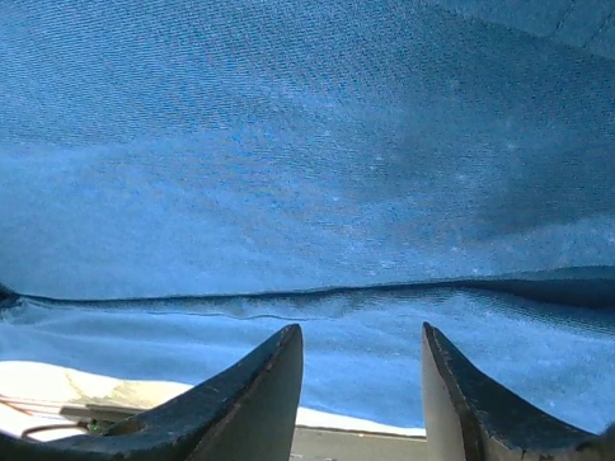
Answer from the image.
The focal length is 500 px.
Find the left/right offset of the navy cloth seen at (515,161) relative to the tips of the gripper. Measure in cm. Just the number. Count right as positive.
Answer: 4.1
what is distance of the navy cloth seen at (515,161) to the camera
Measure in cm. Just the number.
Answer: 12.9
